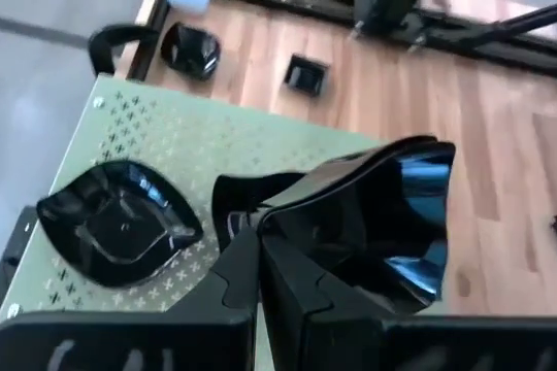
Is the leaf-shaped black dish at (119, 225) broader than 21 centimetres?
No.
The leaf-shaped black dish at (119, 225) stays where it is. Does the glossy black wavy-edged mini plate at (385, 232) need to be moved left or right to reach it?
Left.
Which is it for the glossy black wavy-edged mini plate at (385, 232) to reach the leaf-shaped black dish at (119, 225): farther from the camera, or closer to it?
Farther.
